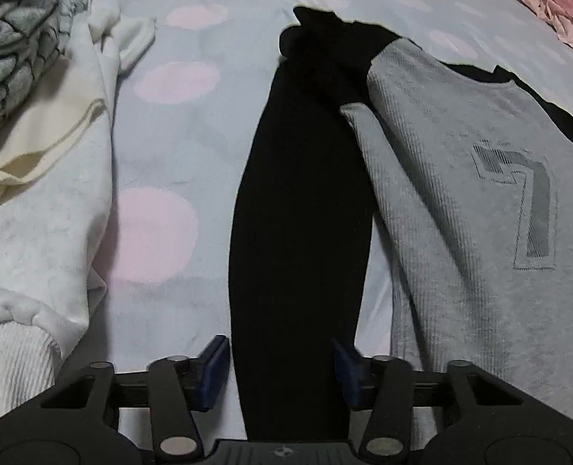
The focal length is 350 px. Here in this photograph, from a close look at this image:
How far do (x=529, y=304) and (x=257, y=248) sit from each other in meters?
0.169

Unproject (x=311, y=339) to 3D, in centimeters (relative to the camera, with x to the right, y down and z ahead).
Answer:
(1.2, 4.9, 15.7)

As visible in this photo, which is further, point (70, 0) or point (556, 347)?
point (70, 0)

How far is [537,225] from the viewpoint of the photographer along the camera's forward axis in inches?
8.42

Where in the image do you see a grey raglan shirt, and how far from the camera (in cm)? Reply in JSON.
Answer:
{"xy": [492, 210], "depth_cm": 21.5}

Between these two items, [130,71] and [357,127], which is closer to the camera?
[357,127]

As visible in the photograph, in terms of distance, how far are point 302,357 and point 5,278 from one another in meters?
0.144

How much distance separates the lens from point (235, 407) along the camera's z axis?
0.467ft

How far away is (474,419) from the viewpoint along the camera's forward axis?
59 millimetres

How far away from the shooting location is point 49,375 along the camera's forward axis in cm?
10.1

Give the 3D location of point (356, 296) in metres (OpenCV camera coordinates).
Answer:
(0.035, 0.032, 0.173)

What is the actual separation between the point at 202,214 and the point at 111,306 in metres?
0.072

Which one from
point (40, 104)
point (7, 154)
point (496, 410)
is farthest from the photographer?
point (40, 104)

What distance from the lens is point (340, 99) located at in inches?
9.51

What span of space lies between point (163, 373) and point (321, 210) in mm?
131

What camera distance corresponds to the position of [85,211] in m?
0.149

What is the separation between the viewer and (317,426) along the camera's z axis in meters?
0.135

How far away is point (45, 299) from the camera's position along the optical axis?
0.116 metres
